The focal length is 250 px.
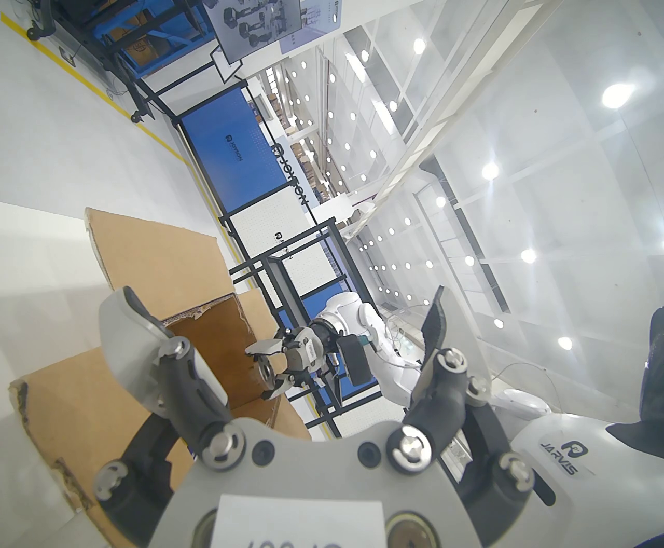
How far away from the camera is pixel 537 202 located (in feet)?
13.239

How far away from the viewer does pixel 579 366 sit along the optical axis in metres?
4.249

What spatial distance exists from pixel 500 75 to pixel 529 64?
1.419ft

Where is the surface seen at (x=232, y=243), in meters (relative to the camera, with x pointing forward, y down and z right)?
(3.254, -0.458, -1.120)

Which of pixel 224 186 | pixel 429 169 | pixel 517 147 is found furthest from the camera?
pixel 429 169

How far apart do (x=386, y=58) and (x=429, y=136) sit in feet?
5.033

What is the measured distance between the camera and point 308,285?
3.277m

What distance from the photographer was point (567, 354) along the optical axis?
4.377m

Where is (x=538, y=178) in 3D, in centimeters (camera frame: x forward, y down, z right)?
(389.2, -165.1, 366.1)

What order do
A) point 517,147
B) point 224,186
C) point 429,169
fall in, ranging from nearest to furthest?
point 224,186 < point 517,147 < point 429,169

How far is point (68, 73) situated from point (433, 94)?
191.93 inches

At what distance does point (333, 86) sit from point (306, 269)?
178.04 inches

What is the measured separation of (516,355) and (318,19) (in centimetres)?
692.1

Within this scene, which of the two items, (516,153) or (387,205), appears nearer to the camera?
(516,153)

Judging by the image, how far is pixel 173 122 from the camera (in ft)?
10.453

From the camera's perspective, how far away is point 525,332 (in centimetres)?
495.4

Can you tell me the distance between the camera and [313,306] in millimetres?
3277

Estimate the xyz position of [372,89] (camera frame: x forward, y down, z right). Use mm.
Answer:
(4711, -3693, 1080)

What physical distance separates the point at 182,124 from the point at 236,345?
3925 millimetres

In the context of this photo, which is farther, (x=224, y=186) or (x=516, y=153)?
(x=516, y=153)

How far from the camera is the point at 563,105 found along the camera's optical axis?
127.86 inches

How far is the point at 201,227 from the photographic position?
2646mm

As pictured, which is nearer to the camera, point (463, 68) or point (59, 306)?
point (59, 306)
